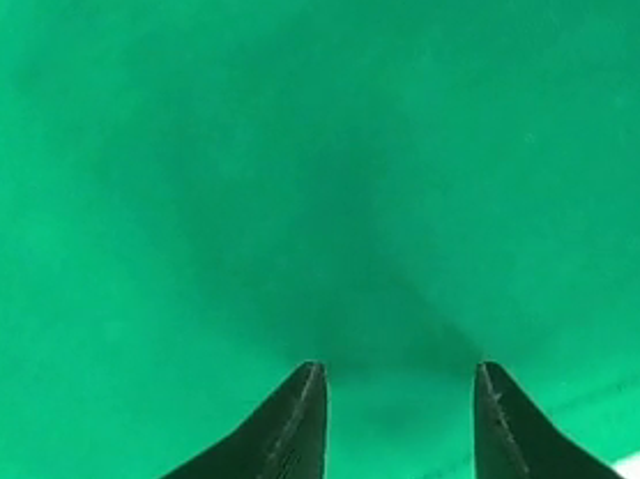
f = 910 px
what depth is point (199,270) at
It's 5.8 in away.
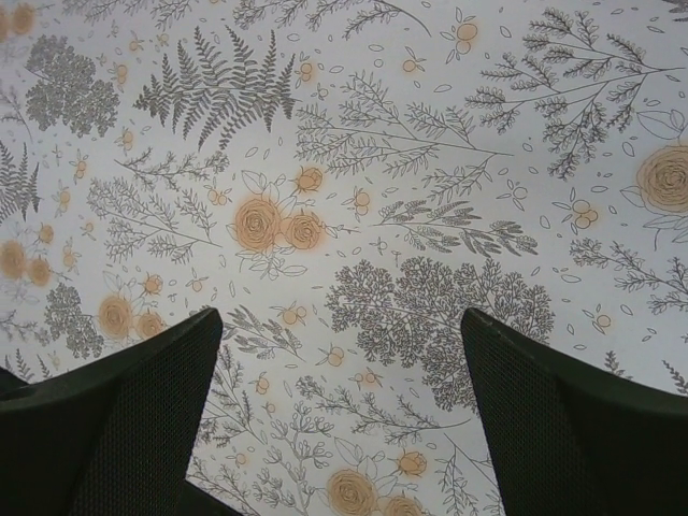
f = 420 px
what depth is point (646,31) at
It's 9.7 in away.
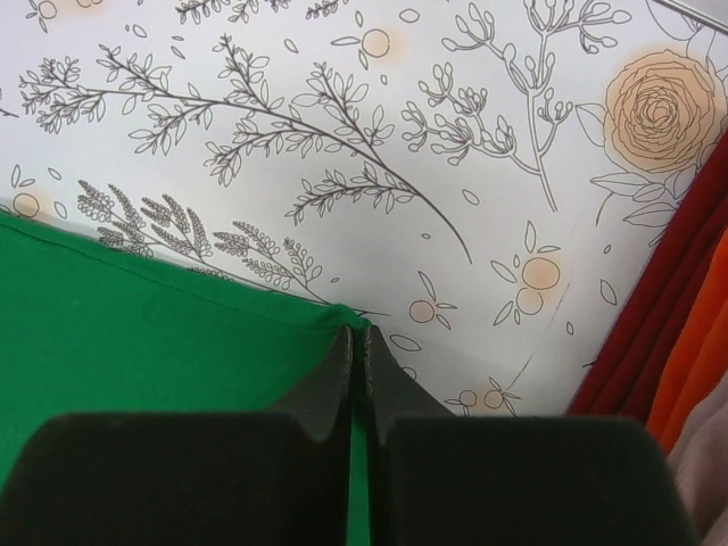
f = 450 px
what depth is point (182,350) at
It's 6.1 in away.
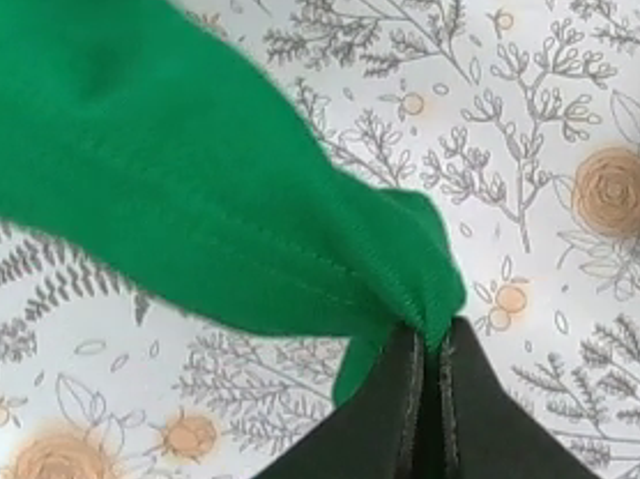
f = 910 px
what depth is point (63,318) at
It's 15.5 in away.
